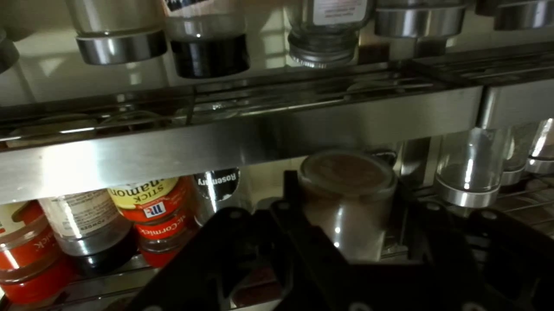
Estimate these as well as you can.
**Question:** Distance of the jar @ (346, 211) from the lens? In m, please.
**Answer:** 0.137 m

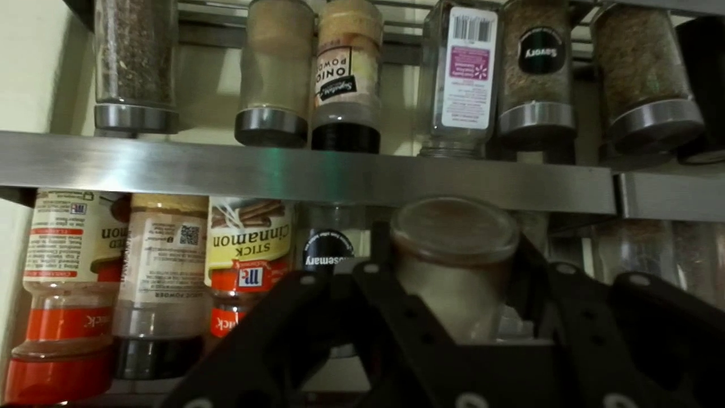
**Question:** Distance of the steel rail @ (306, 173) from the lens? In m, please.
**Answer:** 0.195 m

